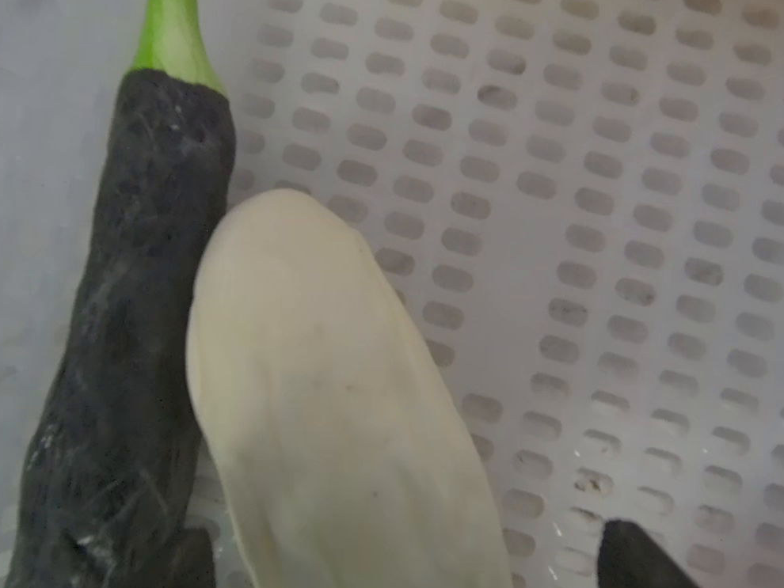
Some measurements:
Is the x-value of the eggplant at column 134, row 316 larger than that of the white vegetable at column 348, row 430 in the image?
No
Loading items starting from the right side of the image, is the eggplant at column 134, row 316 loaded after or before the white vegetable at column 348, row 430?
After
